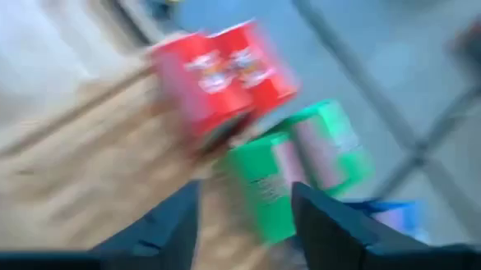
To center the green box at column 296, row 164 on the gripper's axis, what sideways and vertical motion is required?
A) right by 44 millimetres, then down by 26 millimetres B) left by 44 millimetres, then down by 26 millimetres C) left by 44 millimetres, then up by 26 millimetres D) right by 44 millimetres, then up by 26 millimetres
A
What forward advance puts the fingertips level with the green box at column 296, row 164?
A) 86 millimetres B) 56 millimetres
A
